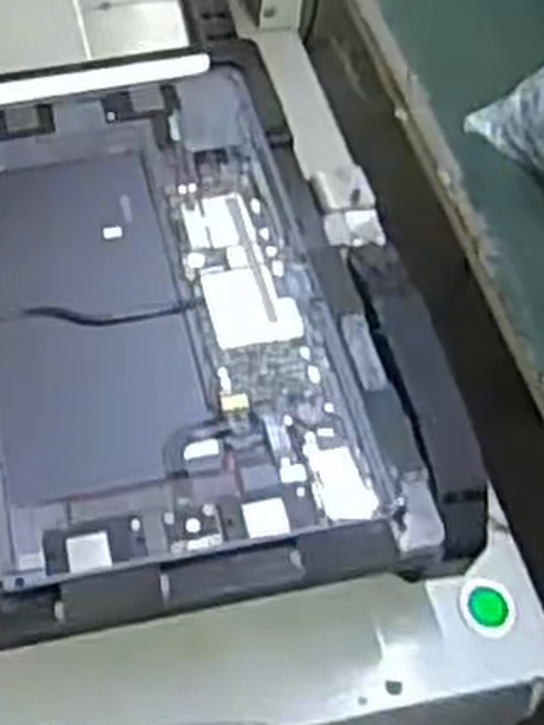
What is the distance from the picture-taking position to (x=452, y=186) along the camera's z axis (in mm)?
620

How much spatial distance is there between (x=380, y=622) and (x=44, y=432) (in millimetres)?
173

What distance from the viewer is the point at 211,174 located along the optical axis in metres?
0.56

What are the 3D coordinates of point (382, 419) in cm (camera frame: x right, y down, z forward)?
(4.5, 2.2, 49.7)

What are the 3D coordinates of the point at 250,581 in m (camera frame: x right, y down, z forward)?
(-0.010, 0.083, 0.460)

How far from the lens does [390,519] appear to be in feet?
1.57

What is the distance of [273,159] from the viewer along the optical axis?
56.6 centimetres

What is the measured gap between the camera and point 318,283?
20.77 inches

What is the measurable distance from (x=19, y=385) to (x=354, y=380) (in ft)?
0.48

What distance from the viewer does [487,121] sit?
2.113 ft

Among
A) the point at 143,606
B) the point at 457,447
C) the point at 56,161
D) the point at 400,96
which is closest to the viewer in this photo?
the point at 143,606

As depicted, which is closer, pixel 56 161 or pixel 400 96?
pixel 56 161

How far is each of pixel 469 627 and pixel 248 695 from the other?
104mm

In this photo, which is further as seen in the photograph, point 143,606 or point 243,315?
point 243,315

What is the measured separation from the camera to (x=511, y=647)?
0.55 m

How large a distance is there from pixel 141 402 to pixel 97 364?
0.03 m

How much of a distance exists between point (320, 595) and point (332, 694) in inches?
1.58

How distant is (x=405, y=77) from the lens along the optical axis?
65.8 cm

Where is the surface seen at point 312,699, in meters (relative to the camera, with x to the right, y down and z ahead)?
(0.015, 0.141, 0.525)

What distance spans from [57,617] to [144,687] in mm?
94

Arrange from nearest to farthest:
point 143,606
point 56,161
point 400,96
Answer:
point 143,606 → point 56,161 → point 400,96

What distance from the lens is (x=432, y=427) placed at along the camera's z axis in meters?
0.50
